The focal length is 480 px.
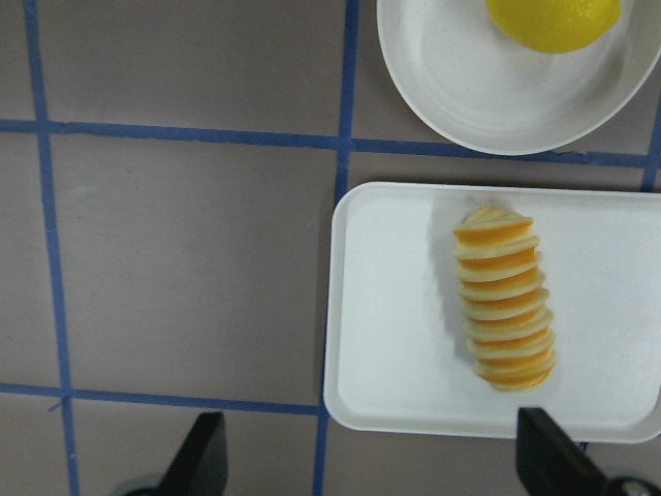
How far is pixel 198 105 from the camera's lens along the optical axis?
36.8 cm

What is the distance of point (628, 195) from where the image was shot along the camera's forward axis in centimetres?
36.6

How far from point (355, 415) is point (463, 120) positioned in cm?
26.9

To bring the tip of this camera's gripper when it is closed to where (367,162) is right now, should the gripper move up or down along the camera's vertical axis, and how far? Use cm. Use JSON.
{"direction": "up", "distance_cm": 12.4}

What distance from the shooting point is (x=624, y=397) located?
421 mm

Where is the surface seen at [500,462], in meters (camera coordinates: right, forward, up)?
(0.156, 0.446, -0.199)

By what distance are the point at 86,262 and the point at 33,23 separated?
0.188 meters

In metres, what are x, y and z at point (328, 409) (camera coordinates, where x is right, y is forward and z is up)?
(-0.003, 0.423, -0.142)

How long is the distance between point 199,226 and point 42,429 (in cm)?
25.9

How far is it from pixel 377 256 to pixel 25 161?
0.294 m

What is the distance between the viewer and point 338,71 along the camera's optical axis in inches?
14.10

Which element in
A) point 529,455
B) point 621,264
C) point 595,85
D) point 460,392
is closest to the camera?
point 529,455

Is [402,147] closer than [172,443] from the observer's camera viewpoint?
Yes

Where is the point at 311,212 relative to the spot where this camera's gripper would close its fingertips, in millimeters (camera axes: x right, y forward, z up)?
(-29, 228, 86)

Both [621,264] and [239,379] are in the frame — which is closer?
[621,264]

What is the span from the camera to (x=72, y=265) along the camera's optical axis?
408 millimetres

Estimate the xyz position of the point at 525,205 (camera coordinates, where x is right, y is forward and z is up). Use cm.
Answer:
(15.1, 37.8, 3.4)

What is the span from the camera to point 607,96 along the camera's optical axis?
1.117 feet

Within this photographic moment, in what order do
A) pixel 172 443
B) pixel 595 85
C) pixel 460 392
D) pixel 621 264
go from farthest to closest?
1. pixel 172 443
2. pixel 460 392
3. pixel 621 264
4. pixel 595 85

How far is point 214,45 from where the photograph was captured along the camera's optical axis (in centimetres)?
35.6

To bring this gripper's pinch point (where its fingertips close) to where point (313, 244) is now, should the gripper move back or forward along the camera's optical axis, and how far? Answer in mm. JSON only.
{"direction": "forward", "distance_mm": 235}

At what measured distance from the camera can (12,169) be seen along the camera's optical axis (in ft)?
1.270

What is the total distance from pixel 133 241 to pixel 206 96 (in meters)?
0.134

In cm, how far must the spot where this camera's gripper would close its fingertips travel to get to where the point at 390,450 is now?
31.7

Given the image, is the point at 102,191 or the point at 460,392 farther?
the point at 460,392

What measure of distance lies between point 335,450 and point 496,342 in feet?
0.612

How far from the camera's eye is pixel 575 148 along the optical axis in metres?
0.367
